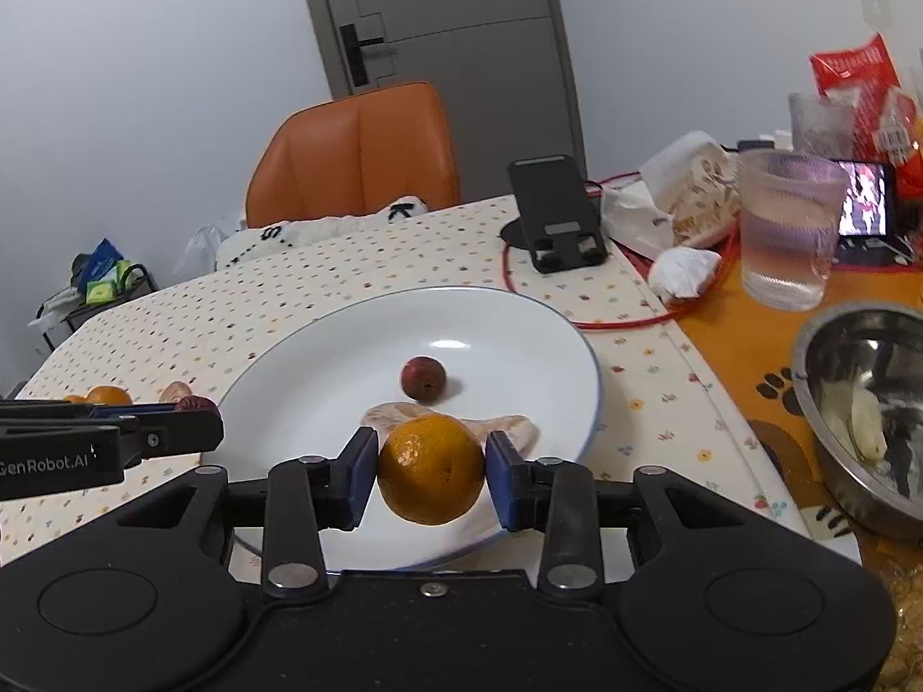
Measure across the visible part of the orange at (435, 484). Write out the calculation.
Physical size ≈ 3.1 cm
Opposite edges: (413, 419), (448, 522)
Apparent size = sqrt((448 - 413)^2 + (522 - 419)^2) = 109 px
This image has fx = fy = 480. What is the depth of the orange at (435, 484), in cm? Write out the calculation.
Distance = focal length * physical size / apparent size = 480 * 3.1 / 109 = 13.7 cm
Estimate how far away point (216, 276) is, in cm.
57.7
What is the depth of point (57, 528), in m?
0.233
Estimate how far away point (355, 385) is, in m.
0.298
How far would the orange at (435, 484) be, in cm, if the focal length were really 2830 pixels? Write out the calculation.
Distance = focal length * physical size / apparent size = 2830 * 3.1 / 109 = 80.5 cm
